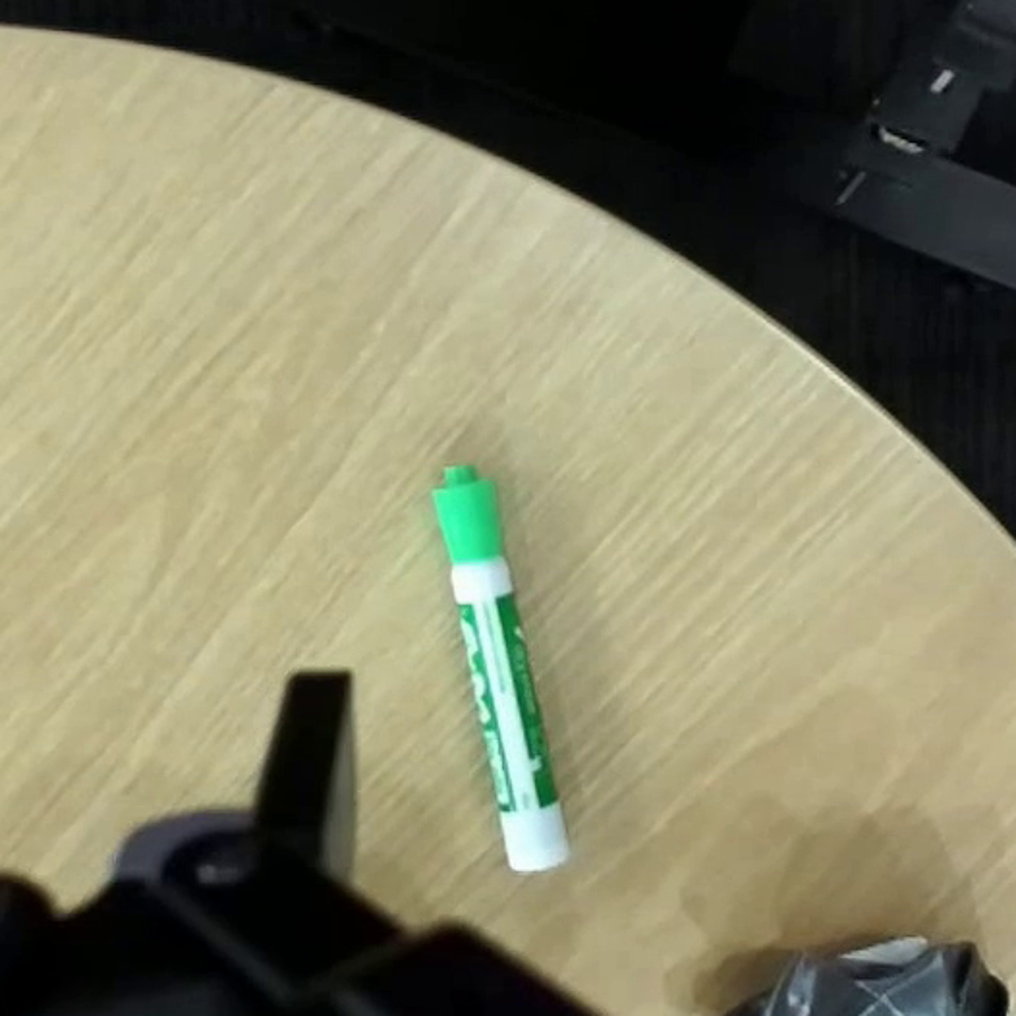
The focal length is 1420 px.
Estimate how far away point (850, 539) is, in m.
0.411
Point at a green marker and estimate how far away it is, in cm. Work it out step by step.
Position in the image: (466, 497)
Endpoints: (458, 468), (540, 869)
Size in pixels = sqrt((540 - 458)^2 + (869 - 468)^2) = 409 px
Actual size ≈ 11.8 cm
Depth = focal length * actual size / size in pixels = 1420 * 11.8 / 409 = 41.0 cm
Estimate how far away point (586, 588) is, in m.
0.416
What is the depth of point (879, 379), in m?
1.112
